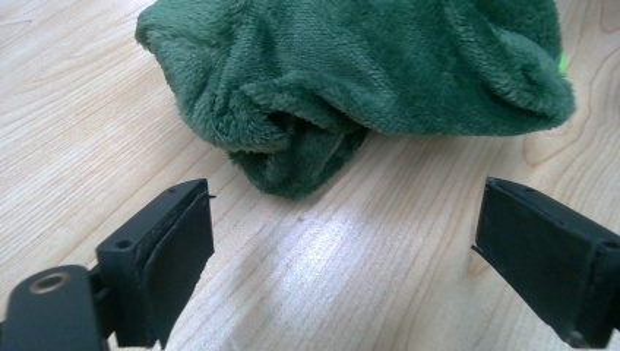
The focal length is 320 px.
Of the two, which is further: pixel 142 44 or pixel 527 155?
pixel 527 155

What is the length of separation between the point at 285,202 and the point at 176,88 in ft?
0.199

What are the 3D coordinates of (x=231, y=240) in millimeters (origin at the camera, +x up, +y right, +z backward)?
(-27, -31, -129)

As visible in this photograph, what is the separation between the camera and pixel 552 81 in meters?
0.096

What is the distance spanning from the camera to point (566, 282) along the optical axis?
0.212ft

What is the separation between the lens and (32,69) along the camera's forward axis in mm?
179

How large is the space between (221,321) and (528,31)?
150 millimetres

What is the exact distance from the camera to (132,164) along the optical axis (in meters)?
0.148

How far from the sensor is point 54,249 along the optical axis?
0.132 metres

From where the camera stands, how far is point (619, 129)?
138mm

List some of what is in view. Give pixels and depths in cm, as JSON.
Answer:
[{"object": "crumpled green fleece cloth", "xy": [357, 72], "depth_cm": 9.8}]

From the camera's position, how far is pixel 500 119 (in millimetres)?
98

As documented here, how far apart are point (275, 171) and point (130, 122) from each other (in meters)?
0.092

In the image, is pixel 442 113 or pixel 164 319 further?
pixel 442 113

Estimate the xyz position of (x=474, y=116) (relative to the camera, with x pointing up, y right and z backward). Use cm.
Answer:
(1.8, 5.1, -9.6)

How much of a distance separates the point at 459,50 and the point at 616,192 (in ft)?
0.305

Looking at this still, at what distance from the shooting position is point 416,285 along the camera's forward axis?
11.6 centimetres

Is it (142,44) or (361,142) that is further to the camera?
(361,142)
